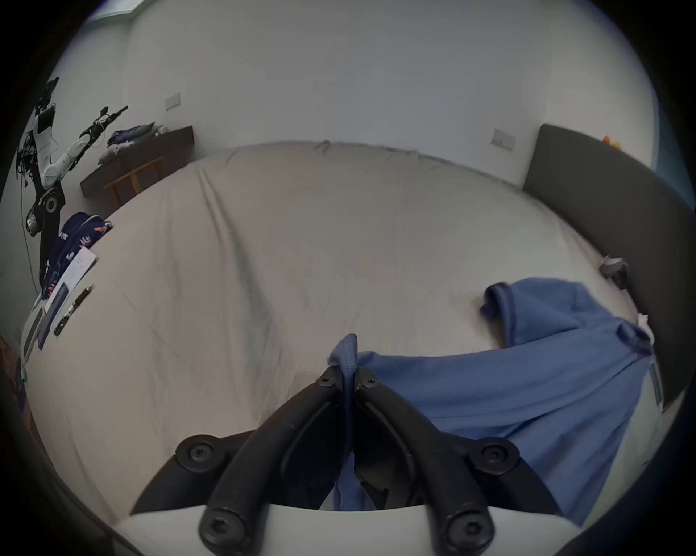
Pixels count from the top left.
what's the gap in depth from the spot at 273,204 to the spot at 472,188
In cm, please.
24.6 cm
Tell me the distance from the camera to the spot at 224,208. In cm, please.
36.2 cm
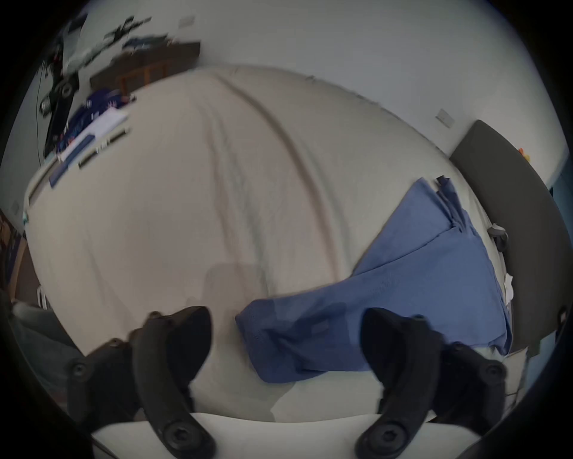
what's the gap in depth from the spot at 187,274 to the spot at 422,136
In cm, please.
68.5 cm
Tell me the distance from the camera to the spot at 340,105. In cm, please.
50.5 cm
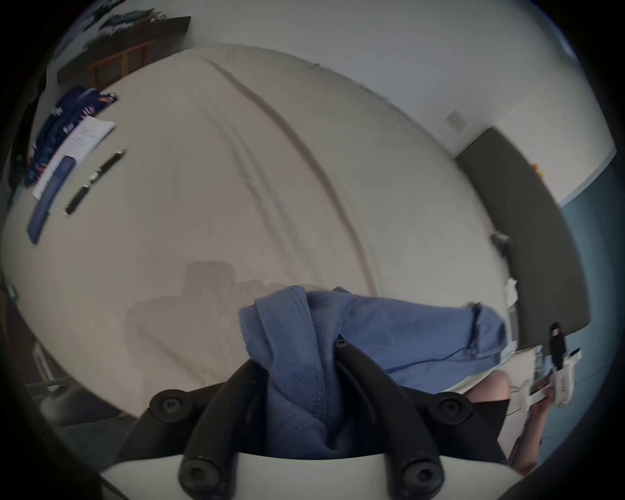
Tell me the distance from the camera to the spot at 340,146. In cm, please.
35.1 cm
